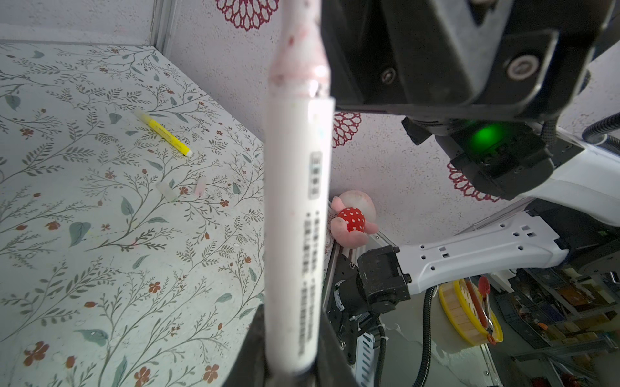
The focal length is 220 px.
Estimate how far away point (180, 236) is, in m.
0.345
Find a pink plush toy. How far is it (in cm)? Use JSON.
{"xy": [352, 226], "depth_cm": 52.9}
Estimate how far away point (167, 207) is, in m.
0.361
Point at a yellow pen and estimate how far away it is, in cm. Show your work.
Location: (140, 114)
Edges: (135, 110), (191, 155)
Size in the image = sqrt((191 - 135)**2 + (155 - 110)**2) = 72 px
Actual size ~ 14.0 cm
Distance = focal length * actual size / size in the image = 220 * 14.0 / 72 = 42.8 cm
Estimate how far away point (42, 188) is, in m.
0.281
